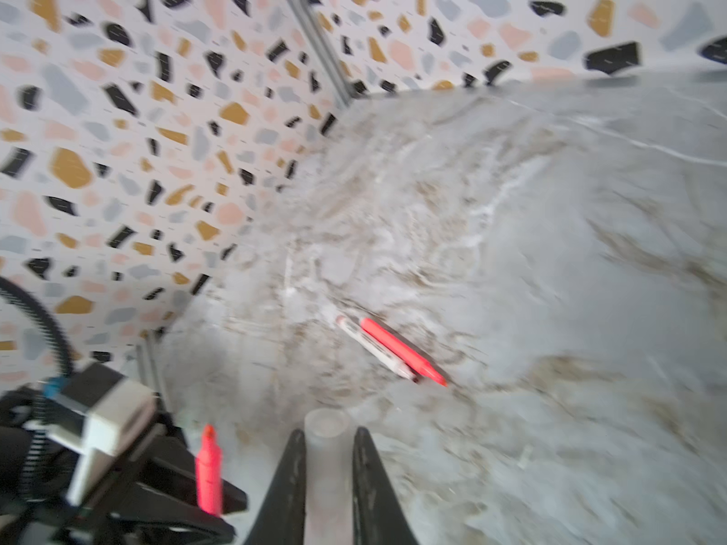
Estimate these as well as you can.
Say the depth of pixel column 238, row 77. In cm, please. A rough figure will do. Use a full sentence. The camera sees pixel column 238, row 77 at a depth of 62 cm.
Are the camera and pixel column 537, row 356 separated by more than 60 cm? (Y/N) N
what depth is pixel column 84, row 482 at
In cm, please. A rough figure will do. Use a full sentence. The distance between the lens and pixel column 84, row 482 is 18 cm.
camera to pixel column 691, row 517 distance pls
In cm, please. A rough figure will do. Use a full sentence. The camera is separated from pixel column 691, row 517 by 21 cm.
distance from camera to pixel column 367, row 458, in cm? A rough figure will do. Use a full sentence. Pixel column 367, row 458 sits 8 cm from the camera.
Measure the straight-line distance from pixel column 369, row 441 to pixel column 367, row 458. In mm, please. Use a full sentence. In the real scene, pixel column 369, row 441 and pixel column 367, row 458 are separated by 8 mm, point to point.
